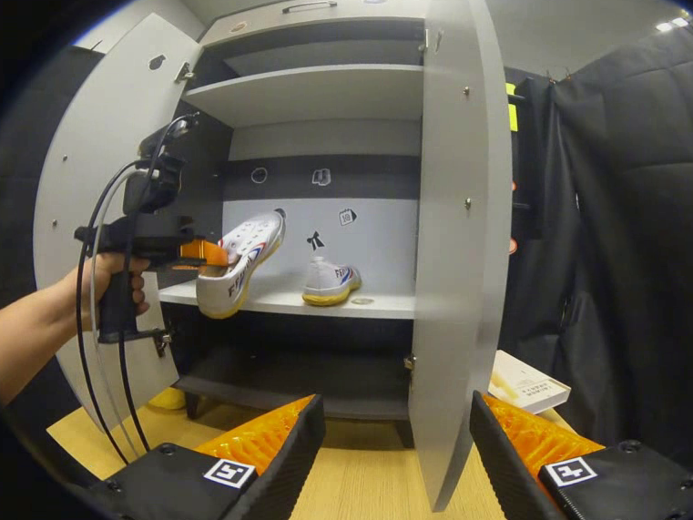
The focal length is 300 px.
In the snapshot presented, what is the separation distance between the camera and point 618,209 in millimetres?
597

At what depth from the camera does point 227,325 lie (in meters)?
0.71

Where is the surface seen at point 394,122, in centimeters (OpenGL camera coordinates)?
(10.5, 39.3, -64.8)

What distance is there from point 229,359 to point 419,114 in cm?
75.9

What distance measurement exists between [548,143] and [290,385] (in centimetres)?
129.5

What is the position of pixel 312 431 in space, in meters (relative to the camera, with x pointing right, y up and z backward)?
(-0.020, -0.092, -0.117)

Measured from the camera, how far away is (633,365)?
495 millimetres

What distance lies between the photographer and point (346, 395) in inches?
17.98

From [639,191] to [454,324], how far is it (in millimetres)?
854

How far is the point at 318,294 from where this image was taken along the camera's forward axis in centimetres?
42.3

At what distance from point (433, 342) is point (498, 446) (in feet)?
0.62

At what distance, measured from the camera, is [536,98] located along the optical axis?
34.79 inches

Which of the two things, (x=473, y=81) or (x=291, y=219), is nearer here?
(x=473, y=81)

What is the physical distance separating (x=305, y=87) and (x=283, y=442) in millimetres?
613

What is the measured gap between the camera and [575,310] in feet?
2.68

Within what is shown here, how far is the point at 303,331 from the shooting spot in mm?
700

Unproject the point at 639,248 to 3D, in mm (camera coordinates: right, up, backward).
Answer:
(827, 60, -513)

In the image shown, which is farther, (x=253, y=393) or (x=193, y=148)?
(x=193, y=148)

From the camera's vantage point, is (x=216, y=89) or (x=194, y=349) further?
(x=194, y=349)

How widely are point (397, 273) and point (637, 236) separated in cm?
73.6

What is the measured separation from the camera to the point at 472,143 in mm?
161

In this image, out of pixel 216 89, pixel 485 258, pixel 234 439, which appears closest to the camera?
pixel 234 439

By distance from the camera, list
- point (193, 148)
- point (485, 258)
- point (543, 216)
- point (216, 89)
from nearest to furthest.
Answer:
1. point (485, 258)
2. point (216, 89)
3. point (193, 148)
4. point (543, 216)
